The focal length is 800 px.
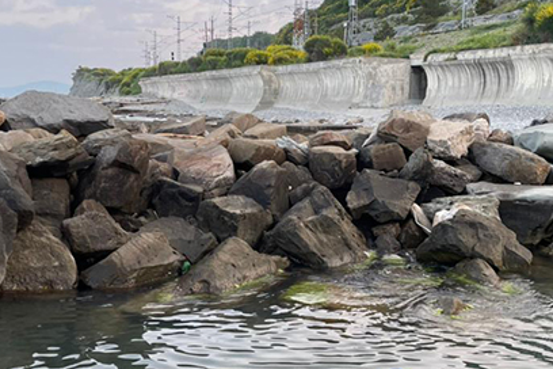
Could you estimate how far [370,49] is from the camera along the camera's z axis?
37.7 metres

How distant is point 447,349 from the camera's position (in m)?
6.29

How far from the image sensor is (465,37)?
38435 millimetres

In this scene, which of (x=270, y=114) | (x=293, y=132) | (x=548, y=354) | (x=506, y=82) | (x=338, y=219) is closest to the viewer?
(x=548, y=354)

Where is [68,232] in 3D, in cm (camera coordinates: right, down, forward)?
(-230, 54, 907)

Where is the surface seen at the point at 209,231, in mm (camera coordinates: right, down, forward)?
(-827, 584, 10015)

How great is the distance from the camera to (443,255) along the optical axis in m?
9.43

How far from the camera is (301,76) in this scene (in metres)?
36.7

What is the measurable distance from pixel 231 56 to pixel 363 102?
31333 mm

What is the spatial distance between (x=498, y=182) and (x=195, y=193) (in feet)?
14.1

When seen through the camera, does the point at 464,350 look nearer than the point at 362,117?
Yes

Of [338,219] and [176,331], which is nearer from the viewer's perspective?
[176,331]

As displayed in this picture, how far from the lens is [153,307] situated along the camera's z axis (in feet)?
25.7

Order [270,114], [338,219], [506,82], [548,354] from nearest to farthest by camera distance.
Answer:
[548,354]
[338,219]
[506,82]
[270,114]

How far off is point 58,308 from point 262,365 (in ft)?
8.85

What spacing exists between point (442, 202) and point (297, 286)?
114 inches

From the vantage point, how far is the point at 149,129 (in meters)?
17.4

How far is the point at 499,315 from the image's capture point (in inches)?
289

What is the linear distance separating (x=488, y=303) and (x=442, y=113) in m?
18.4

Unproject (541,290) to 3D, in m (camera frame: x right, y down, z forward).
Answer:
(2.80, 1.12, 8.25)

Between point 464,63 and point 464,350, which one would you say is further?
point 464,63

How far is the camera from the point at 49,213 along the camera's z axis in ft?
31.9

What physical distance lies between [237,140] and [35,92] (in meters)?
3.77
